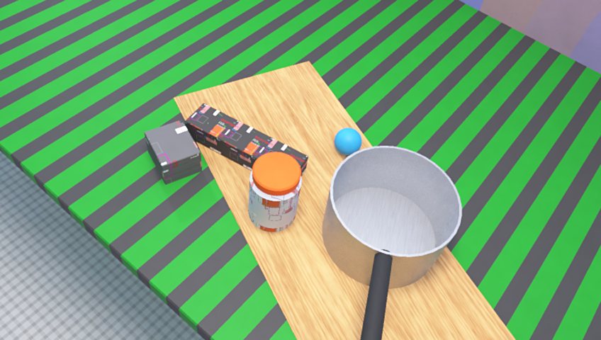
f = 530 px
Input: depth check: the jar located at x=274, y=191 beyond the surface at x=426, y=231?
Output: no
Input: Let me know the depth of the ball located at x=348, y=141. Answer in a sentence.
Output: In camera coordinates, the ball located at x=348, y=141 has a depth of 79.6 centimeters.
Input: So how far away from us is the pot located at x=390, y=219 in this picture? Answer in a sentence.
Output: The pot located at x=390, y=219 has a depth from the camera of 75.9 centimeters.
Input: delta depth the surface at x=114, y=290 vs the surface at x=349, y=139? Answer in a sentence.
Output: In this image, the surface at x=114, y=290 is behind the surface at x=349, y=139 by roughly 48.4 centimeters.
